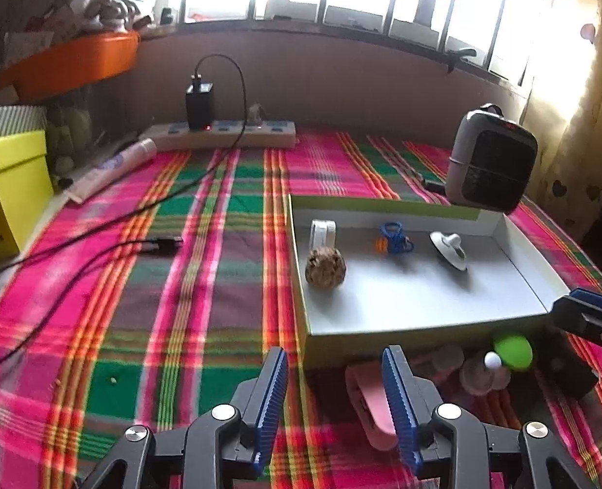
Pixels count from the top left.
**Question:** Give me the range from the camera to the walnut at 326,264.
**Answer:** 202 mm.

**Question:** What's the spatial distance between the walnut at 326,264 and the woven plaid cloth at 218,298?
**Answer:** 79 mm.

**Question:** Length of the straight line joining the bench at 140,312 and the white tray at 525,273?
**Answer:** 350 mm.

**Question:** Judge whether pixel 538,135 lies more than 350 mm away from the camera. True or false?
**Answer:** True.

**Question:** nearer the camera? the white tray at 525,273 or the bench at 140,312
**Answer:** The bench.

